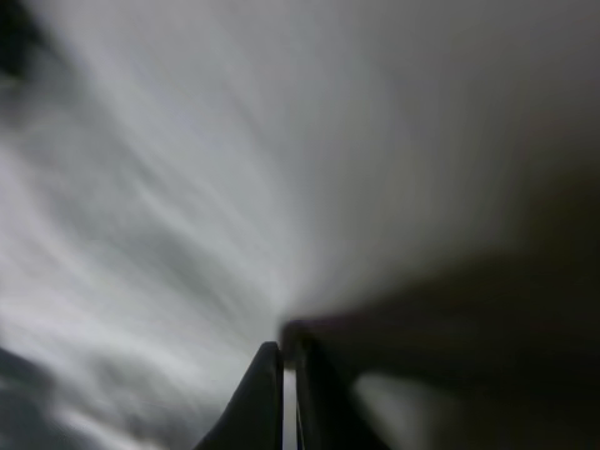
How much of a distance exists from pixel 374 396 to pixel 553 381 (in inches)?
1.32

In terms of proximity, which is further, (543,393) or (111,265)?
(111,265)

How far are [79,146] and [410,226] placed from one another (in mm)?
99

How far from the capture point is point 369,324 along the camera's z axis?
0.080 metres

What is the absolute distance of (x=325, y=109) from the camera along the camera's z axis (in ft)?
0.233

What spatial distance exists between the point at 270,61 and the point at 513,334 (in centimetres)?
6.2

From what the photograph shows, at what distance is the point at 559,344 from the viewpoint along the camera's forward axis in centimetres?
6.2

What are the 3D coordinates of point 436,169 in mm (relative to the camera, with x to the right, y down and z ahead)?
(21, -9, 64)

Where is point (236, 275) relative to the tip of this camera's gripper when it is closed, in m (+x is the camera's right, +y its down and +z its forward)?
(-0.012, -0.022, 0.001)

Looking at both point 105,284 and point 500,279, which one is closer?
point 500,279

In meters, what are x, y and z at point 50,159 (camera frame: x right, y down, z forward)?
(-0.080, -0.021, 0.127)

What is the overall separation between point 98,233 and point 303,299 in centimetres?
7.4

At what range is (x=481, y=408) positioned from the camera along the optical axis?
2.84 inches

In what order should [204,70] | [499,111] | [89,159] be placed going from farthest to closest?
[89,159] > [204,70] > [499,111]

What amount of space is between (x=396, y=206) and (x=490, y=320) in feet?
0.078

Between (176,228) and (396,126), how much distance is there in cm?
6.3

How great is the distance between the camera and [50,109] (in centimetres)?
11.9

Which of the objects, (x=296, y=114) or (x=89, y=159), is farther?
(x=89, y=159)

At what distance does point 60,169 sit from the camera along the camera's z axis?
0.125 meters

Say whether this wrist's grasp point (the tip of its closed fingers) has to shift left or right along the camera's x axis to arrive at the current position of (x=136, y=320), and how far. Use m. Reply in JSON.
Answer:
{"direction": "left", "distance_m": 0.048}

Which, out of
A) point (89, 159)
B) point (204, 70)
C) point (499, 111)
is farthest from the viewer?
point (89, 159)

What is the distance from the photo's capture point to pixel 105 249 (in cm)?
12.4

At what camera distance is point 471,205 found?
63 mm

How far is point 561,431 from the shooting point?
0.217 feet

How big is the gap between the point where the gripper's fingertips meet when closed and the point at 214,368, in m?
0.027

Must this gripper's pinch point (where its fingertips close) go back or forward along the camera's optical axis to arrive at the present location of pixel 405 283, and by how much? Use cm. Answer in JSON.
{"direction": "back", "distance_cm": 2.2}

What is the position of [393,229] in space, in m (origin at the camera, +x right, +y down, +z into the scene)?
(0.016, 0.001, 0.070)
